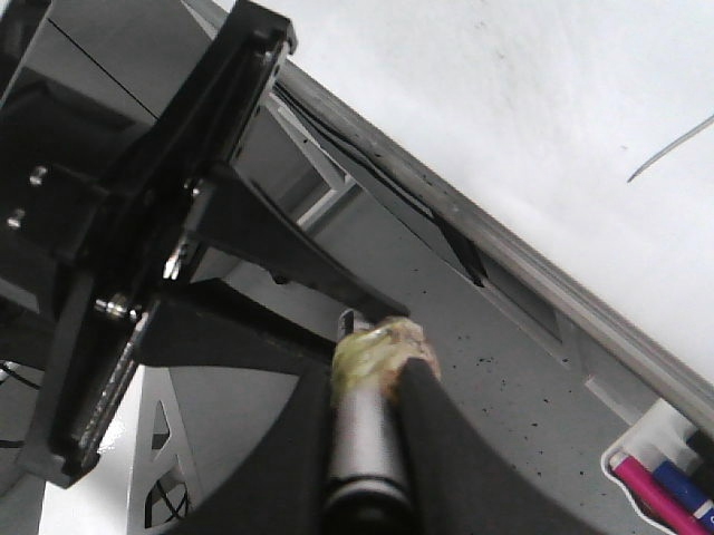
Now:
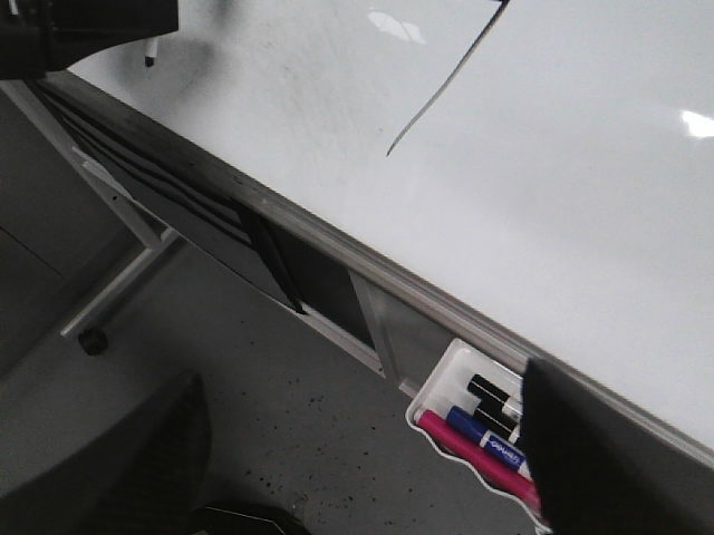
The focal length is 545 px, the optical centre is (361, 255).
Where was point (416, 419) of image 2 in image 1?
[613, 465]
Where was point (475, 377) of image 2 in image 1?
[699, 432]
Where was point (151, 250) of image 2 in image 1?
[335, 191]
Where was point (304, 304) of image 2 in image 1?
[484, 280]
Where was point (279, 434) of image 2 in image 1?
[445, 387]
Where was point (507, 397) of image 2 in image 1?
out of view
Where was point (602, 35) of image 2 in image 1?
out of view
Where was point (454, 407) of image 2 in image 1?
[667, 462]
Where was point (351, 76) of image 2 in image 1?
[590, 72]
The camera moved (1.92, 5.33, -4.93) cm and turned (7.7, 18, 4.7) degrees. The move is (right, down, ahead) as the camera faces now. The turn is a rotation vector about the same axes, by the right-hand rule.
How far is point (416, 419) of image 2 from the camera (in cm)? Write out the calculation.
Same point in image 1: (613, 465)
Lens distortion: small
With the camera's turn undone = (613, 465) rotated by (-7.7, -18, -4.7) degrees = (453, 515)
Parallax in y = 515 - 419 = 96 px
Pixels from centre = 515 - 255 = 260 px
Depth = (focal length · move down - pixels from centre · move ahead) / parallax = (545 · 5.33 - 260 · (-4.93)) / 96 = (2904.85 - (-1281.8)) / 96 = 4186.65 / 96 = 43.6 cm
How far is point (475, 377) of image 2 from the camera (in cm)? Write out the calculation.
Same point in image 1: (699, 432)
Lens distortion: small
With the camera's turn undone = (699, 432) rotated by (-7.7, -18, -4.7) degrees = (519, 468)
Parallax in y = 468 - 377 = 91 px
Pixels from centre = 468 - 255 = 213 px
Depth = (focal length · move down - pixels from centre · move ahead) / parallax = (545 · 5.33 - 213 · (-4.93)) / 91 = (2904.85 - (-1050.09)) / 91 = 3954.94 / 91 = 43.5 cm
